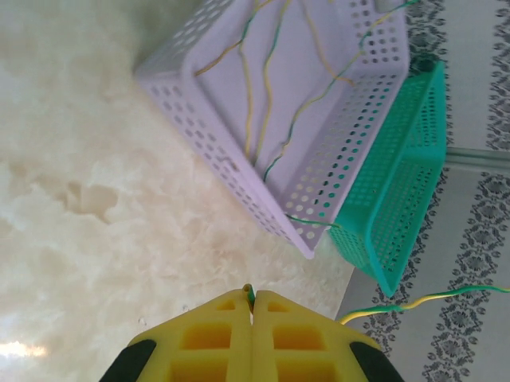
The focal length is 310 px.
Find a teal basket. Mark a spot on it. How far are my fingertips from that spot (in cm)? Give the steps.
Where the fingertips would meet: pixel (252, 307), depth ≈ 9.4 cm
Teal basket: pixel (388, 177), depth ≈ 42.1 cm
Forward = object depth - fingertip depth = 42.1 - 9.4 = 32.7 cm
Right of the fingertips ≈ 18.6 cm
Down from the fingertips ≈ -5.7 cm
Distance = sqrt(forward^2 + right^2 + down^2) = sqrt(32.7^2 + 18.6^2 + (-5.7)^2) = 38.0 cm
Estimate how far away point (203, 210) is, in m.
0.324
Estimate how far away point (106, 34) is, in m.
0.221
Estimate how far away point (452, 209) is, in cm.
71.2
